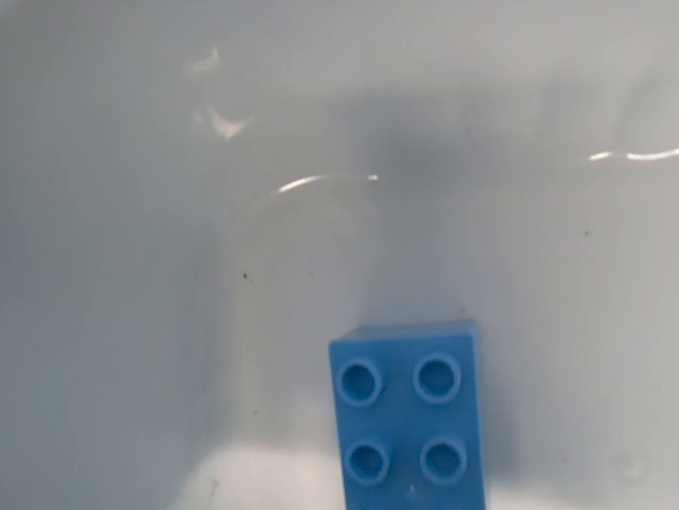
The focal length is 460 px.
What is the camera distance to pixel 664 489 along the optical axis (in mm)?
91

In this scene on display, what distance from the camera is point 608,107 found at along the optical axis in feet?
0.29

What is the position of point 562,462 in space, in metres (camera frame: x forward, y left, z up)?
(0.098, -0.054, -0.047)

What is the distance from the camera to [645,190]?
90mm

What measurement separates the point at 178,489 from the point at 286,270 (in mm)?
61

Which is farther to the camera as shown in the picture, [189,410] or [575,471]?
[189,410]

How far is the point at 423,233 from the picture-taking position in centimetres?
10.6

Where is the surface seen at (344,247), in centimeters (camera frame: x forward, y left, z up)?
(11.2, -0.2, 0.1)

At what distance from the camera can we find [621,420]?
0.09 m

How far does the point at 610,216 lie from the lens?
0.09 m

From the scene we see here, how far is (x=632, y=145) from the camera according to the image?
0.295ft

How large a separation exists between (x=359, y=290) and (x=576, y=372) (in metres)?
0.06

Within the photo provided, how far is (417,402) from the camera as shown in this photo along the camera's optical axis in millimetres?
92

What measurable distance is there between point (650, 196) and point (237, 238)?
0.10 m

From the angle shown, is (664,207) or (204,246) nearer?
(664,207)

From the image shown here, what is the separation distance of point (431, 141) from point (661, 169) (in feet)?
0.16

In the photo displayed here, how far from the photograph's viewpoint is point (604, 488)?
3.74 inches

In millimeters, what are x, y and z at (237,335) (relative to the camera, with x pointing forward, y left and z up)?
(123, 26, -21)

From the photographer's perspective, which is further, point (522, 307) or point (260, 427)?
point (260, 427)
